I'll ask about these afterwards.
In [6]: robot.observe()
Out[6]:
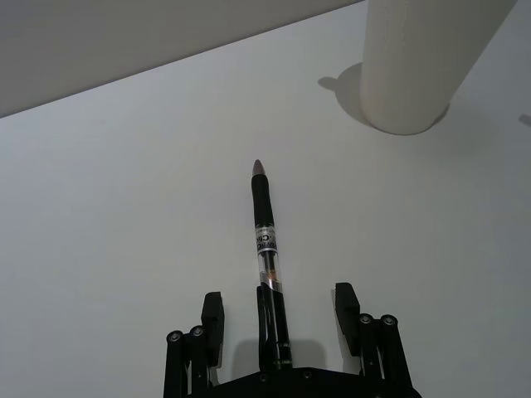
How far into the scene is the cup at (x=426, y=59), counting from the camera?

Approx. 184 millimetres

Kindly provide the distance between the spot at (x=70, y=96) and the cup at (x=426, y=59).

Approx. 256 millimetres

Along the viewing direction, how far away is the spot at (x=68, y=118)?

Approx. 242 millimetres

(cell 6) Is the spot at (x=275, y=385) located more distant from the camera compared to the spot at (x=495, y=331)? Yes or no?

No

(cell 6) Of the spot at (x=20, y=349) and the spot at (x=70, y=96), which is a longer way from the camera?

The spot at (x=70, y=96)

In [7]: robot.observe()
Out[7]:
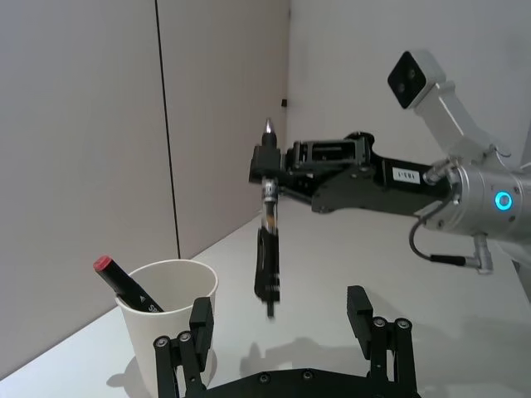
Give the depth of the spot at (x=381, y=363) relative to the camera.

Approx. 139 millimetres

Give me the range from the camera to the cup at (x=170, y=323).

Approx. 254 millimetres

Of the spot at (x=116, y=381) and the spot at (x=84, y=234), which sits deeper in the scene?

The spot at (x=84, y=234)

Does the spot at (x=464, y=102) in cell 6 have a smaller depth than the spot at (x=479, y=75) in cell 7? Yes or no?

Yes

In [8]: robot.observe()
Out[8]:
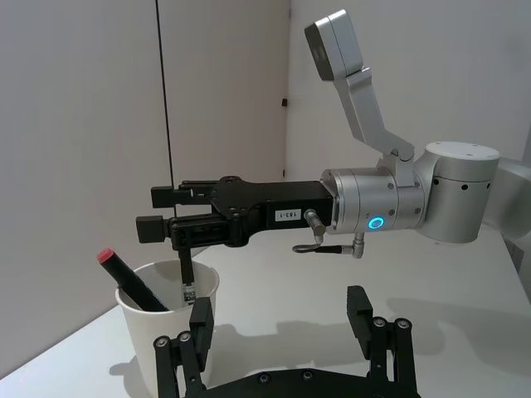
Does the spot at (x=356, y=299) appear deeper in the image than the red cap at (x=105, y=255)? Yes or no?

No

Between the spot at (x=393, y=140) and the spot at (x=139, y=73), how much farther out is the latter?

Approx. 156 millimetres

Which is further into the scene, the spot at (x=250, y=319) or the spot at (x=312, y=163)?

The spot at (x=312, y=163)

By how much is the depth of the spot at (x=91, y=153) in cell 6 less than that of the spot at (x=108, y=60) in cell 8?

150 millimetres

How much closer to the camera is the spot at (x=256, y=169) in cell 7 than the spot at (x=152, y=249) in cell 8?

233 millimetres

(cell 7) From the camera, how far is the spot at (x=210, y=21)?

Approx. 520 millimetres

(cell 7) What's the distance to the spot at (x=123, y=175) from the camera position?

Approx. 416 millimetres

